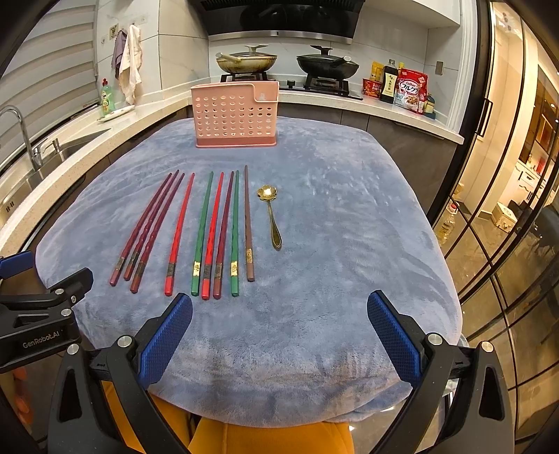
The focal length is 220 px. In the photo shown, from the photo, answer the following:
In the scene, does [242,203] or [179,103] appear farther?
[179,103]

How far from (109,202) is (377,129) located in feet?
3.18

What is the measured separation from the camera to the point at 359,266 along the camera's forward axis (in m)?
0.24

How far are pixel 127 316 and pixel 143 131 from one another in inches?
25.40

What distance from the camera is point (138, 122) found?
1.672 ft

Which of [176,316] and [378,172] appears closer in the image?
[176,316]

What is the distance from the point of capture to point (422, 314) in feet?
0.64

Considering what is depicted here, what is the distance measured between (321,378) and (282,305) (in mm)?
81

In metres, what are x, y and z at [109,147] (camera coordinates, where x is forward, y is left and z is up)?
(0.421, 0.470, 0.239)

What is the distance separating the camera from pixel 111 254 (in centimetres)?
22.3

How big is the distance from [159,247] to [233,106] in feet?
1.03

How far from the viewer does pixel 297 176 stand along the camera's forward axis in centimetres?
36.8

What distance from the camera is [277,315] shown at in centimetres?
19.4

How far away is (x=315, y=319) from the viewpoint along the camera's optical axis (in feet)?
0.63

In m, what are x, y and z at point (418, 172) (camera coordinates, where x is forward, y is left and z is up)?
(0.901, -0.690, 0.312)

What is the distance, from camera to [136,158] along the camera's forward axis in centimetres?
41.6

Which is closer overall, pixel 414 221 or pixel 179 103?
pixel 414 221

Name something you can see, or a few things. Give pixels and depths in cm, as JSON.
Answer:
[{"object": "blue-grey cloth", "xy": [332, 227], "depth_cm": 28.1}, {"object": "small gold spoon", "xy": [271, 217], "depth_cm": 29.0}, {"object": "pink perforated utensil holder", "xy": [235, 115], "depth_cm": 39.6}]
